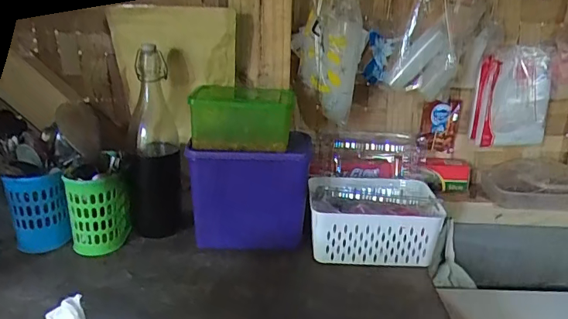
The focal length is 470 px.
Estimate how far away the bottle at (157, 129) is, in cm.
78.4
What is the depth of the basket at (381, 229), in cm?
77.9
